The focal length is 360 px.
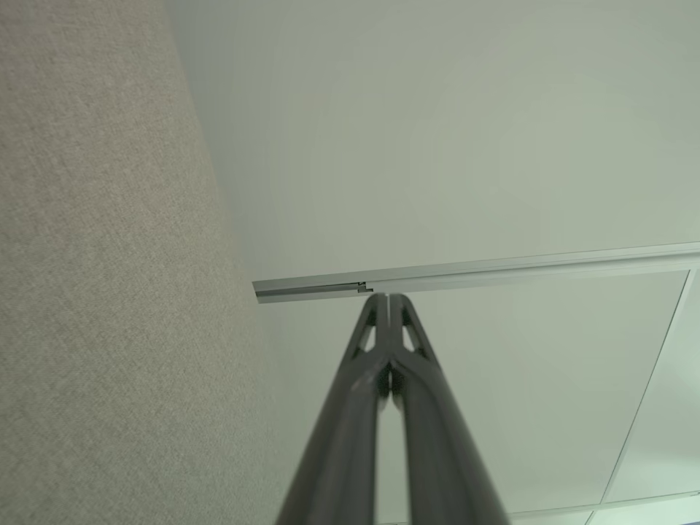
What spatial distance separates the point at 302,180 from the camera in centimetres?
67.2

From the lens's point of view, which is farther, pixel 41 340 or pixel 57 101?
pixel 57 101

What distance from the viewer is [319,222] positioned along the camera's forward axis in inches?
27.91

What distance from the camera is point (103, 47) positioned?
0.24m

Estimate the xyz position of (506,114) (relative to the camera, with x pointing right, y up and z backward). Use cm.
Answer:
(27.5, 26.2, -60.9)

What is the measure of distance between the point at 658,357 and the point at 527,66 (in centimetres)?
83.8

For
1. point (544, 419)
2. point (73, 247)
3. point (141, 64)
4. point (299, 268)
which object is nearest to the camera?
point (73, 247)

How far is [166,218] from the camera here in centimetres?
28.0

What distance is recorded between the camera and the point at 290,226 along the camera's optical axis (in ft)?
2.35

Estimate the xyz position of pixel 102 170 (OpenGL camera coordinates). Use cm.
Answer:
(-14.0, 5.2, -22.2)

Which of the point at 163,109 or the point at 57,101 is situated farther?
the point at 163,109

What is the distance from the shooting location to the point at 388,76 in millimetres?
591

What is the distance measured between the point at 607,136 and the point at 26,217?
2.603 ft

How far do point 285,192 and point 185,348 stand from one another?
1.477 ft

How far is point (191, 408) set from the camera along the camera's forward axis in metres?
0.27

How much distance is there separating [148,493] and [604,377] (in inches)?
41.68

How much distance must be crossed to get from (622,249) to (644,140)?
229 mm

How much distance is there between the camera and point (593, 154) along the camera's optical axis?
630 mm

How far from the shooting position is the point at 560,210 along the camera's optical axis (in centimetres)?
68.1

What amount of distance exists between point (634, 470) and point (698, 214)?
0.91 metres

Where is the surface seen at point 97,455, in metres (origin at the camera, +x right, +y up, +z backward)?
(-0.126, -0.097, -0.187)

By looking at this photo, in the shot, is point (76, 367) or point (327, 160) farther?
point (327, 160)

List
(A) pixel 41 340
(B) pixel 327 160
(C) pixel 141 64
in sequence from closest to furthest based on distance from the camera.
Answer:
(A) pixel 41 340, (C) pixel 141 64, (B) pixel 327 160
